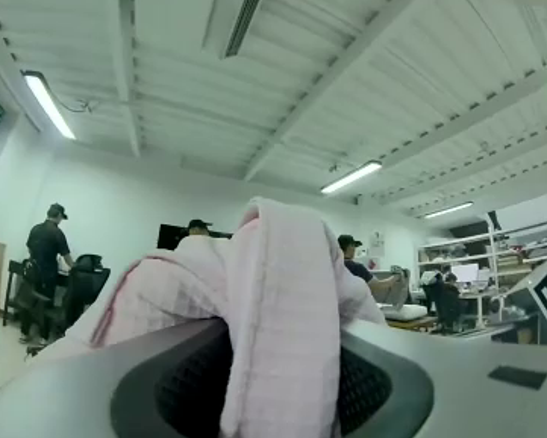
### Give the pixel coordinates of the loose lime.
There isn't a loose lime in this view.

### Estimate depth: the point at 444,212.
5.0 metres.

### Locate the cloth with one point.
278,311

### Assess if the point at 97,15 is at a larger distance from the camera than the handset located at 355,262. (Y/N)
I can't find the handset in this picture.

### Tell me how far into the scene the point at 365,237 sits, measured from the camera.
4.7 metres.

